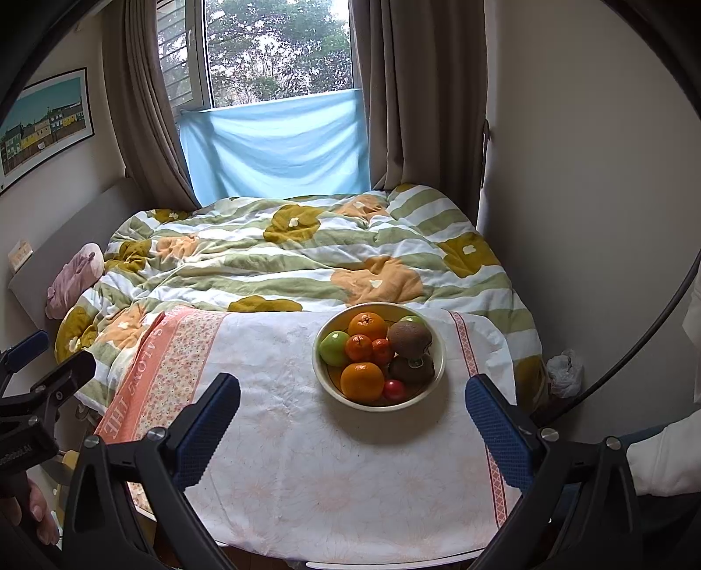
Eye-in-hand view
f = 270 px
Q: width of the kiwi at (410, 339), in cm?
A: Approximately 5.3 centimetres
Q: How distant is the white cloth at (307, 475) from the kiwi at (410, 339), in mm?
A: Approximately 227 millimetres
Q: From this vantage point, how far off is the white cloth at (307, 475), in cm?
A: Approximately 28.8 centimetres
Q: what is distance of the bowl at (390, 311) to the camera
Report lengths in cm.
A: Approximately 46.0 centimetres
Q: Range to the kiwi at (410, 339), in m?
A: Approximately 0.349 metres
